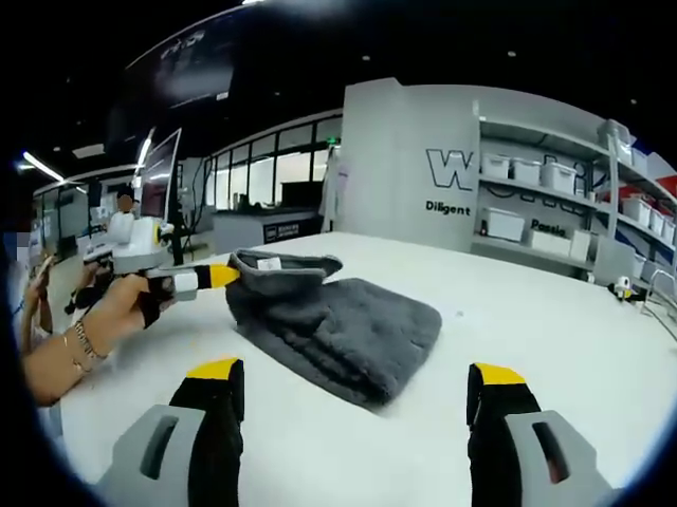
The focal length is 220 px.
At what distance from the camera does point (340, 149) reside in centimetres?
266.0

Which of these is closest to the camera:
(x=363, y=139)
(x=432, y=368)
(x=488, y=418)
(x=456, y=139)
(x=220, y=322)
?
(x=488, y=418)

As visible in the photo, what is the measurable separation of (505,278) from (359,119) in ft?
8.864

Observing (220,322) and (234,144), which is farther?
(234,144)

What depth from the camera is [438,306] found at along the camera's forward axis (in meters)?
0.398

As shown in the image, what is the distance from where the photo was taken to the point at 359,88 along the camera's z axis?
2.315 m

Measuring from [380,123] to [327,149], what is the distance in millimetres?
1369

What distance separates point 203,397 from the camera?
6.5 cm

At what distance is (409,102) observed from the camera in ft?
7.175

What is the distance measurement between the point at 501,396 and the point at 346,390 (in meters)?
0.160

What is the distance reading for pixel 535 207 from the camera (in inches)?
70.35

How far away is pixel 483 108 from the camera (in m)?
1.806

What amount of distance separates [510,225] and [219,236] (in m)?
3.323

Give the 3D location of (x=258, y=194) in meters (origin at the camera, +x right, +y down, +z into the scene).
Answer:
(-2.050, -1.521, 4.503)

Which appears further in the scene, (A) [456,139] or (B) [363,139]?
(B) [363,139]

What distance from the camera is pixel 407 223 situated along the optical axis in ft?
8.628

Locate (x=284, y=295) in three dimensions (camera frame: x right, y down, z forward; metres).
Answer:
(-0.091, 0.043, 0.292)

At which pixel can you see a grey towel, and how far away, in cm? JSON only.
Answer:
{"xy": [339, 327], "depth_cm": 24.0}
